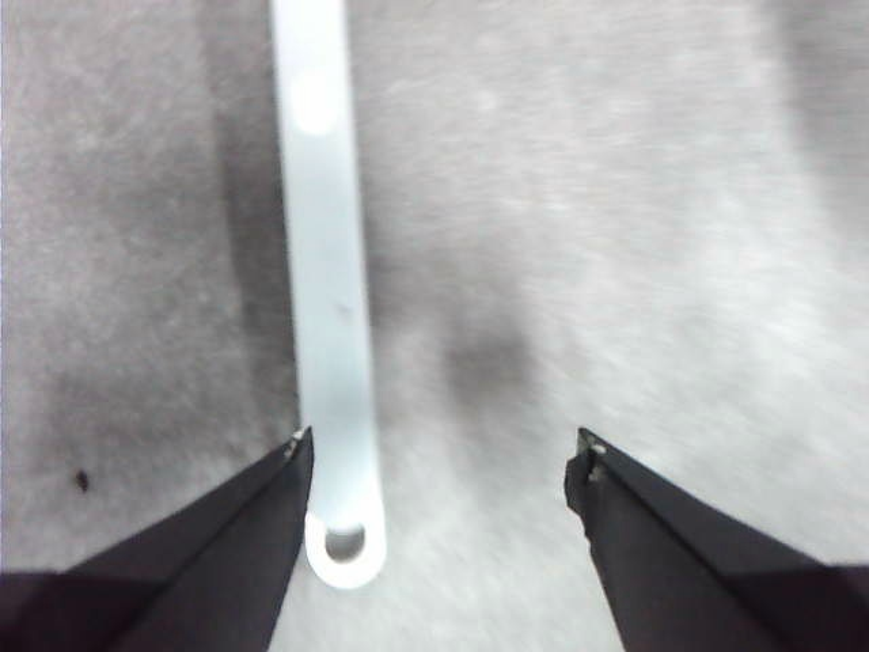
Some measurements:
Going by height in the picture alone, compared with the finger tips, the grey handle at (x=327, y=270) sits higher.
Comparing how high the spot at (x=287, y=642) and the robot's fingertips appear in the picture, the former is lower.
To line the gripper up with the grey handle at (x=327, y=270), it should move 3 cm left and 3 cm up.
